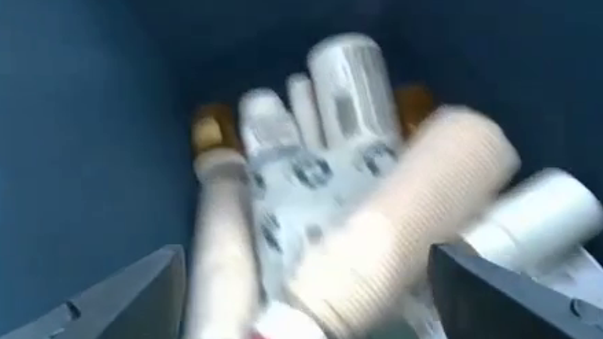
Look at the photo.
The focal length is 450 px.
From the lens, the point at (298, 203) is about 29.9 cm away.
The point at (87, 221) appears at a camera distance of 20.7 cm.
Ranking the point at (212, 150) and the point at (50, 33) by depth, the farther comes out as the point at (212, 150).
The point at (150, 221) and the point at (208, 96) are 20.3 cm apart.
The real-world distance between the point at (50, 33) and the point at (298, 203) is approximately 17.5 cm.
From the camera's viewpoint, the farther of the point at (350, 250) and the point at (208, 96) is the point at (208, 96).
